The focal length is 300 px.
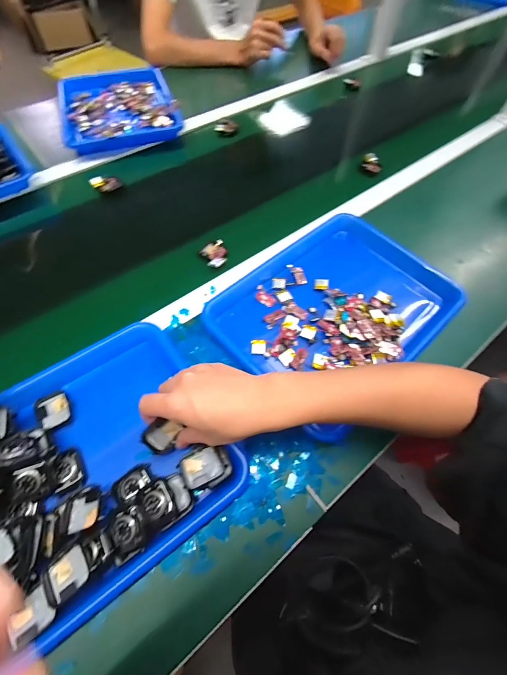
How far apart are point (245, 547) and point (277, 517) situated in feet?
0.145

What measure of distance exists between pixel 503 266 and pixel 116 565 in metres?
0.806

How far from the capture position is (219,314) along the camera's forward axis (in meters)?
0.429

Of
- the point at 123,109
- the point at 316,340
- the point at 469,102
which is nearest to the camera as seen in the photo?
the point at 316,340

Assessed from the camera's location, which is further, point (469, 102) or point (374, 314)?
point (469, 102)

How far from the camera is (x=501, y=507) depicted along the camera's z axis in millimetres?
240

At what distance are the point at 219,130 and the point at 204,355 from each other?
0.558 metres

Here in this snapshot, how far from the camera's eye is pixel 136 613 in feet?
0.952

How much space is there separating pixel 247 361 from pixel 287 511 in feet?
0.583

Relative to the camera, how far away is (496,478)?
237 millimetres

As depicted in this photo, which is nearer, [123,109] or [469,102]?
[123,109]

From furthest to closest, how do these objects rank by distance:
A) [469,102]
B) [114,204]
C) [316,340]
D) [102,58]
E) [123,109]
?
1. [102,58]
2. [469,102]
3. [123,109]
4. [114,204]
5. [316,340]

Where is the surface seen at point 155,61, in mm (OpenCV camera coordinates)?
(-273, -772, 836)

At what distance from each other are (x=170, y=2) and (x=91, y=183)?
616 millimetres

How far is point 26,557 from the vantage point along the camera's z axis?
271 millimetres

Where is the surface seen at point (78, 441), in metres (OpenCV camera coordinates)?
(-0.206, 0.122, 0.351)

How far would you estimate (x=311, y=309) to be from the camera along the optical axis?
44.6 centimetres

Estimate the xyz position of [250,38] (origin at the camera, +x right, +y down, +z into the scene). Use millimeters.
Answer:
(-9, -769, 769)

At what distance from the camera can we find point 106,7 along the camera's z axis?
5.910 ft

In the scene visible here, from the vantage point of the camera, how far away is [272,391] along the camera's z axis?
28.6cm

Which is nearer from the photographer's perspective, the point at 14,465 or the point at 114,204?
the point at 14,465

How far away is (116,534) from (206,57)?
3.598ft

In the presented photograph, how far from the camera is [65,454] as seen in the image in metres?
0.338
